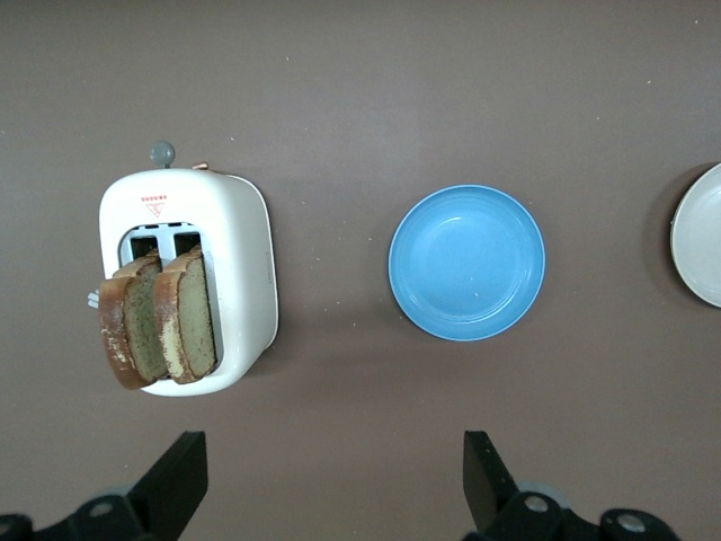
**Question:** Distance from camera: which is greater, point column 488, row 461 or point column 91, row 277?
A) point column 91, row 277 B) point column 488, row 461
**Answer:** A

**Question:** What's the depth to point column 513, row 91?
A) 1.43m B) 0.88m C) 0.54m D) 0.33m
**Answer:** C

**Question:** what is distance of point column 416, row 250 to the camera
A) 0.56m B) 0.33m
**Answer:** A

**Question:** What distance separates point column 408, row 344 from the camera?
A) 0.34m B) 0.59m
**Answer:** B

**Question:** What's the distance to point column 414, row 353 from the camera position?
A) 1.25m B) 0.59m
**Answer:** B

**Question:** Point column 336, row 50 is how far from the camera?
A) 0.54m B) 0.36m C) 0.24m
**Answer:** A

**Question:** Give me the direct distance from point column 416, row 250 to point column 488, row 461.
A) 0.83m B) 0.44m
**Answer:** B

